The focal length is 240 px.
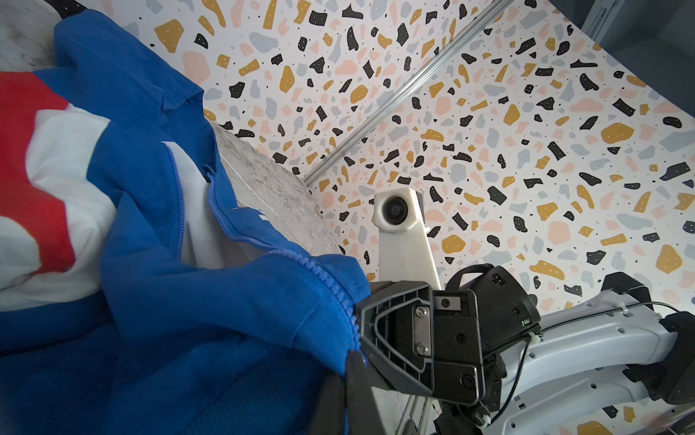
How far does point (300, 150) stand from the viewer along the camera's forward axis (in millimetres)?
836

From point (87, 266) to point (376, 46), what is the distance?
0.772 meters

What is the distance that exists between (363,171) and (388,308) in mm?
800

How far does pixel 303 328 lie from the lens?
83mm

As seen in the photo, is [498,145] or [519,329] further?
[498,145]

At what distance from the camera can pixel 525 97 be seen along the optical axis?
0.742 m

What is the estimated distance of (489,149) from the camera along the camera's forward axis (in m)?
0.763

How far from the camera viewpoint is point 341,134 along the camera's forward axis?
877mm

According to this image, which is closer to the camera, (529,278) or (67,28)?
(67,28)

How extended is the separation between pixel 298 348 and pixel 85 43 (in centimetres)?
41.7

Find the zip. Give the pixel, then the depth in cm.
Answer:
(323,278), 9.9 cm

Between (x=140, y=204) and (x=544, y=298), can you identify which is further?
(x=544, y=298)

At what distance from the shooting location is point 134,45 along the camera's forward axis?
0.372 m

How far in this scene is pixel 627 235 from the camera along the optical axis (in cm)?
61.3

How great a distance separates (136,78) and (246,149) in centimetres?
34.4

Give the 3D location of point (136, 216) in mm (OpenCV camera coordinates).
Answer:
(-164, -10, 193)

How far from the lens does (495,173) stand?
0.749m

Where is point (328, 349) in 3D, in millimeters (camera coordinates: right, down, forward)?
(-5, 38, 82)
